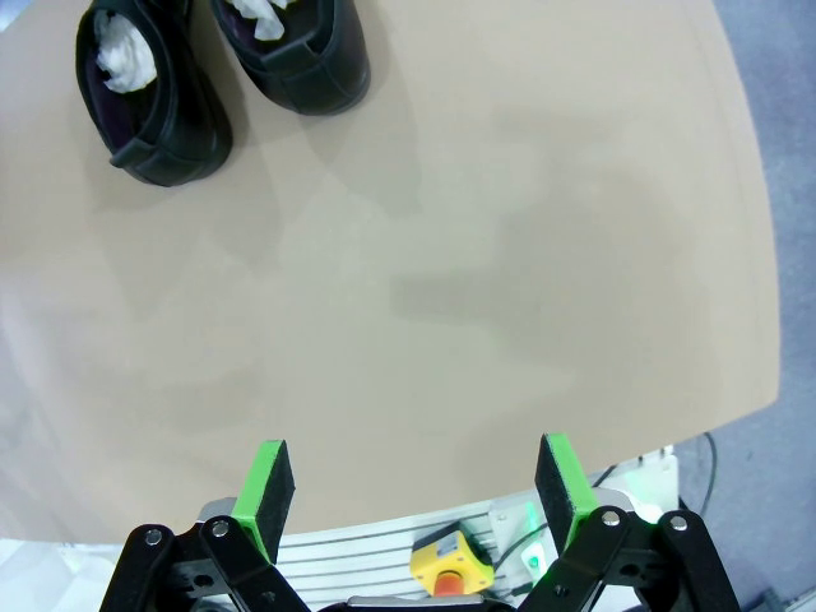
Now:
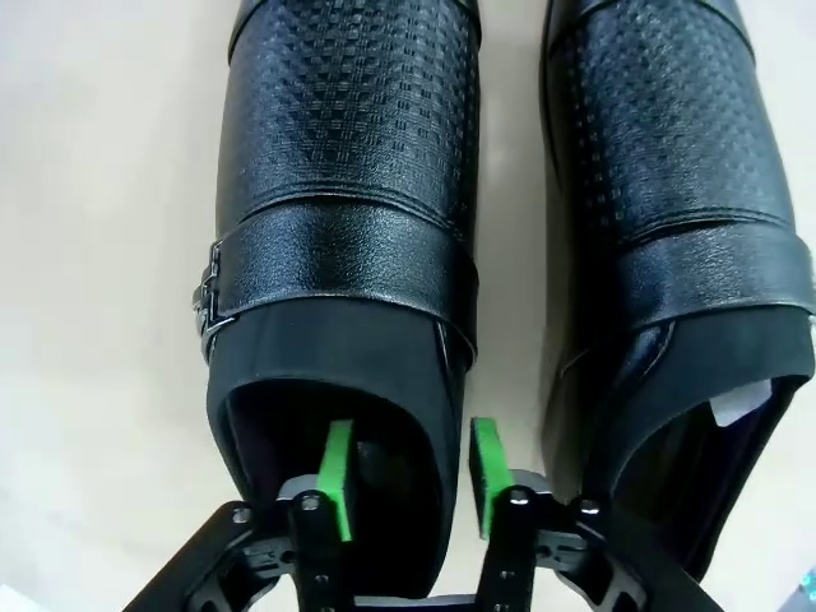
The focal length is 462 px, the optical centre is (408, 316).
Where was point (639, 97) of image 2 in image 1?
out of view
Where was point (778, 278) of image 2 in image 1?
out of view
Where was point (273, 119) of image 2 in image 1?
out of view
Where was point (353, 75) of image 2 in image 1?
out of view
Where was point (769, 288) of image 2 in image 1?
out of view
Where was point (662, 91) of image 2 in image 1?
out of view
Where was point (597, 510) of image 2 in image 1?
on the gripper
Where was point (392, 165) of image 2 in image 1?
out of view
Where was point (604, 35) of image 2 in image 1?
out of view
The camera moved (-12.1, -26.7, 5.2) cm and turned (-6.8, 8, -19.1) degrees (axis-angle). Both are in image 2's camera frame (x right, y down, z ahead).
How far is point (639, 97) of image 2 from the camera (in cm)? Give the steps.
Same point in image 1: out of view, so can't triangulate
Estimated depth ≈ 10.7 cm
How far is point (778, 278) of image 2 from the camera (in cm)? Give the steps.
Same point in image 1: out of view, so can't triangulate
Estimated depth ≈ 8.8 cm
